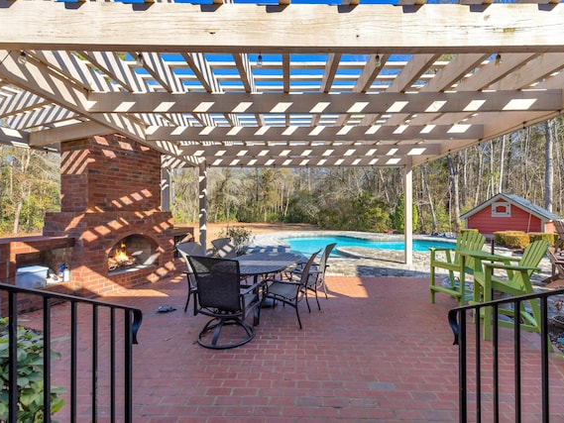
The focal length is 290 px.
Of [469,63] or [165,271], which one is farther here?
[165,271]

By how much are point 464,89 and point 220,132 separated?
363 cm

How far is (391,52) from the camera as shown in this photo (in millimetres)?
1898

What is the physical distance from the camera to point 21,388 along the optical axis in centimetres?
114

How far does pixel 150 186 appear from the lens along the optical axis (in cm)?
615

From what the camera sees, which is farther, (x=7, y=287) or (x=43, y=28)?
(x=43, y=28)

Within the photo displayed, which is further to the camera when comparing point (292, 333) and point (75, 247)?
point (75, 247)

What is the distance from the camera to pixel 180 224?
18997 millimetres

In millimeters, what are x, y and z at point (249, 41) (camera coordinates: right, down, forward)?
(-199, -1053, 1805)

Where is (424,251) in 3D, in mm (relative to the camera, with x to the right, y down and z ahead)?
(5506, 1528, 10973)

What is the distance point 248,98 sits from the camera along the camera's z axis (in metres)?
3.59

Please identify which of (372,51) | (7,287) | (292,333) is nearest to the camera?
(7,287)

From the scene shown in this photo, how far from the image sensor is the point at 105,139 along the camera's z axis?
5.20 m

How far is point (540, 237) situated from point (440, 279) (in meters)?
7.58

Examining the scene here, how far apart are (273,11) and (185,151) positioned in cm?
503

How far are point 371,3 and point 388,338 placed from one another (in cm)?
321

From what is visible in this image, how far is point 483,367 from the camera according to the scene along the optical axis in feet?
8.84

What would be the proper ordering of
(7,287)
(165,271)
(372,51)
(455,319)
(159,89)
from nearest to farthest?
(7,287), (455,319), (372,51), (159,89), (165,271)

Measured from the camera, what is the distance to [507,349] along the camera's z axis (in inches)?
119

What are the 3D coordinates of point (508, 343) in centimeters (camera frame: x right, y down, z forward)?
(255, 148, 315)

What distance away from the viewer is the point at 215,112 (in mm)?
3675

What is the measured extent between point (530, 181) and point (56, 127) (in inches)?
895

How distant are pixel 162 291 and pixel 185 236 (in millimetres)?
2335
